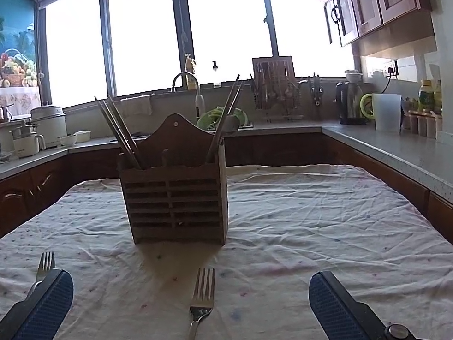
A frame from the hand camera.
**Question:** Want the kettle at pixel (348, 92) farther from the image centre? Push it from which side, left or right?
**Answer:** left

**Question:** After the wrist spins the camera 180 degrees about its viewing axis, where does the kettle appear, left or right?
**Answer:** left

